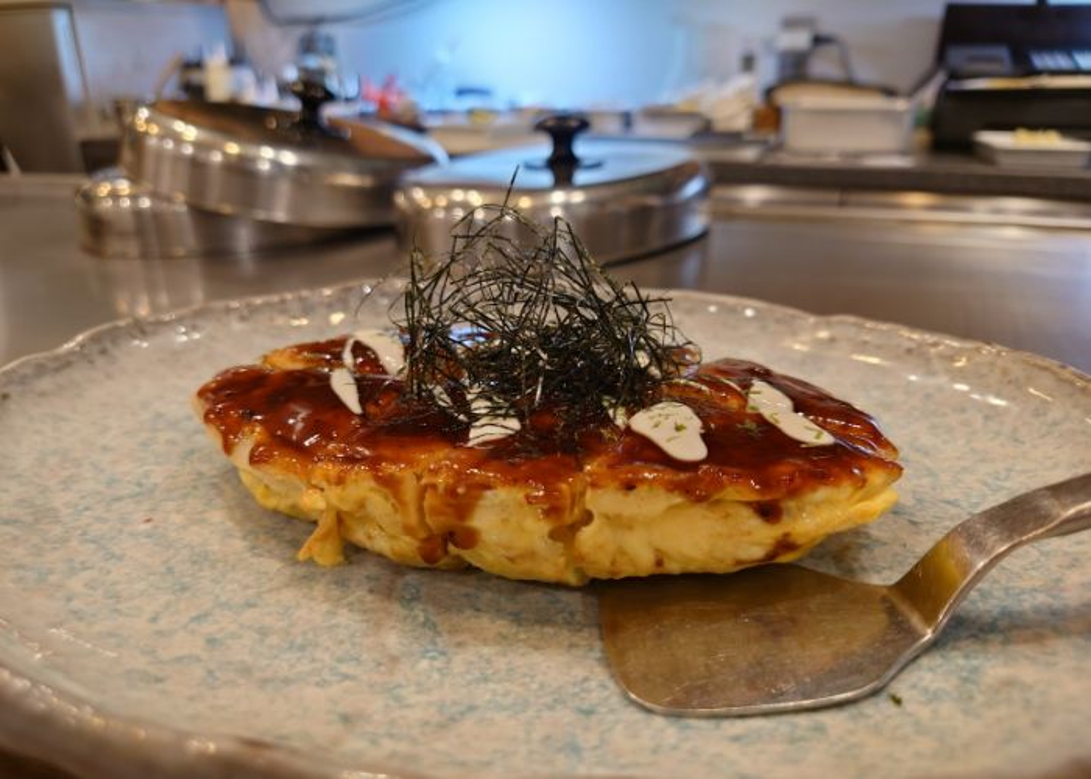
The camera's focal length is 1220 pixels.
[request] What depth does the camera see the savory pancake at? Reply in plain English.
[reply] Around 32.3 cm.
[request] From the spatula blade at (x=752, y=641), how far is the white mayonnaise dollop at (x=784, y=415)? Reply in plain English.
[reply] Roughly 7.2 cm.
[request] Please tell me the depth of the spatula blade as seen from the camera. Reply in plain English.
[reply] Close to 30.6 cm.
